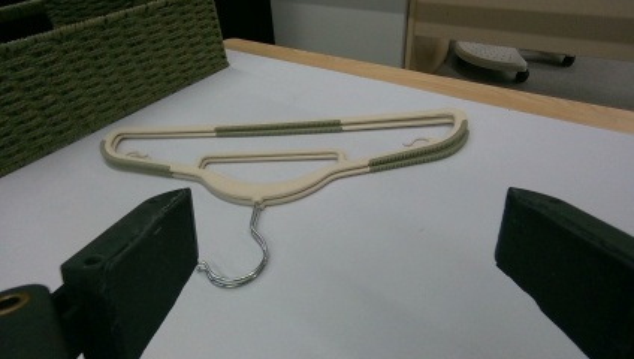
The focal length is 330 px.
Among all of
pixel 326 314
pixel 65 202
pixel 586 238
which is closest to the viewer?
pixel 586 238

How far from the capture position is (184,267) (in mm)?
84

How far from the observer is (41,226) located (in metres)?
0.294

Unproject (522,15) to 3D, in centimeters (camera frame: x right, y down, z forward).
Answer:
(74.7, -59.2, 116.8)

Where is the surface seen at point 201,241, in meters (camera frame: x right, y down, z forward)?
(-0.095, 0.051, 0.266)

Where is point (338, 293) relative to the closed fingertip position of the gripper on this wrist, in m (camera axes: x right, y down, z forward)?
(0.006, 0.071, 0.108)

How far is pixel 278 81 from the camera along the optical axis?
48.6 centimetres

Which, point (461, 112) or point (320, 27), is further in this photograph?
point (320, 27)

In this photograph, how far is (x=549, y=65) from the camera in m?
1.769

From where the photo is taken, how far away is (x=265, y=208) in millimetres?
290

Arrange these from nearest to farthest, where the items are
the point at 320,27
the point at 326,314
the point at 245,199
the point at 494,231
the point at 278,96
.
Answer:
the point at 326,314
the point at 494,231
the point at 245,199
the point at 278,96
the point at 320,27

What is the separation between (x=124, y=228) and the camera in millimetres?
69

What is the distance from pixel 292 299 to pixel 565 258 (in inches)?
7.01

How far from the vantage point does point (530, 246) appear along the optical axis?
0.263 ft

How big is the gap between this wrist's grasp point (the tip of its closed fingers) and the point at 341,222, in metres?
0.160

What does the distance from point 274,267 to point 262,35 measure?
58.48 inches

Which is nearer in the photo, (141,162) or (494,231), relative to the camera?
(494,231)

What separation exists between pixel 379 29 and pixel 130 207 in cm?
144.2

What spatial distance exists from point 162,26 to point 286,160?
0.280m

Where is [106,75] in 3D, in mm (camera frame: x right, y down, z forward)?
(-265, -131, 408)

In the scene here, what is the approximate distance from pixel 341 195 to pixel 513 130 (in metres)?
0.203

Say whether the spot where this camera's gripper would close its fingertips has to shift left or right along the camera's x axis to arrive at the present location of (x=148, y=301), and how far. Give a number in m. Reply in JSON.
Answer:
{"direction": "left", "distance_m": 0.045}

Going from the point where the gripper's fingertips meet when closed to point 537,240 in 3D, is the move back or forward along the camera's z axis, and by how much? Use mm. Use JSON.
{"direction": "back", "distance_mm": 34}

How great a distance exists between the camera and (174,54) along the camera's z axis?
1.527 feet

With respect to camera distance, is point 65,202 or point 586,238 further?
point 65,202

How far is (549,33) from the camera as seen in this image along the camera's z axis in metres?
1.151

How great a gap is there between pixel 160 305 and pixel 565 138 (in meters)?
0.387
